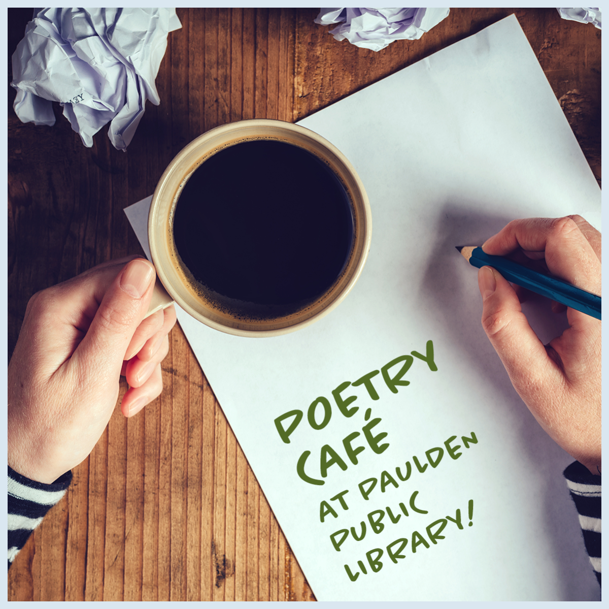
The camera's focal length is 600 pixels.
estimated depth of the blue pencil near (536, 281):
0.265 m.
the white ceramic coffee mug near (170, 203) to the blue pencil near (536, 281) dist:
0.163 m.
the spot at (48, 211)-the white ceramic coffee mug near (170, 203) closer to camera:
The white ceramic coffee mug near (170, 203).
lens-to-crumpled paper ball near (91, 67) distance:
0.268 m.
